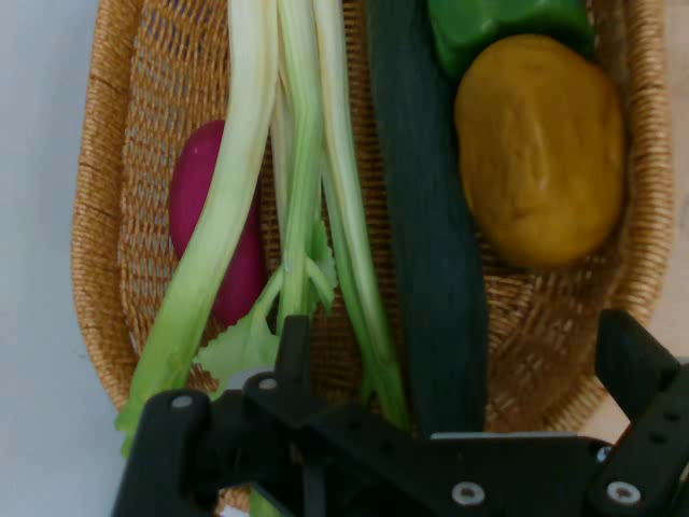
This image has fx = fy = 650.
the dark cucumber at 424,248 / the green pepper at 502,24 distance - 9.7 centimeters
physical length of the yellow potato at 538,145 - 9.2 centimeters
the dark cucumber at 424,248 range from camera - 26.3 centimeters
